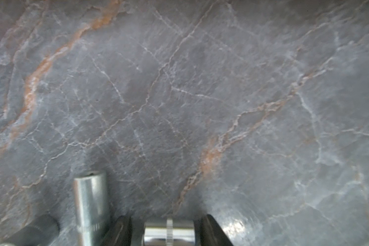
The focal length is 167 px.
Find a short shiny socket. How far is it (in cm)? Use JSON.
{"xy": [169, 240], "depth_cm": 8.4}
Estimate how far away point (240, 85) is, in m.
0.097
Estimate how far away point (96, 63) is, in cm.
9.9
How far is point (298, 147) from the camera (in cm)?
9.6
